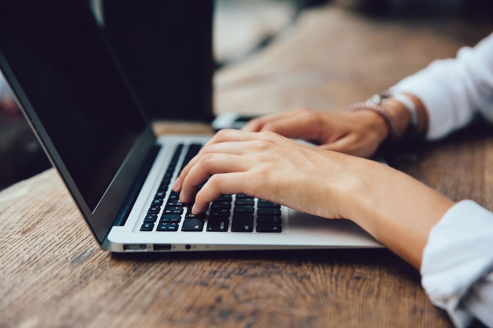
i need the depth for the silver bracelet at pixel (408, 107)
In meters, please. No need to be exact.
0.63
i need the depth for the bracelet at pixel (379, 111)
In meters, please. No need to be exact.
0.61
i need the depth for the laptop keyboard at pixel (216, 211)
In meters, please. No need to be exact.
0.46
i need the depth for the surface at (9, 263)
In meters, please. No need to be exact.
0.43
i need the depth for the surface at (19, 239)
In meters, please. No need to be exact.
0.46
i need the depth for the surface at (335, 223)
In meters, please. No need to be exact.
0.45
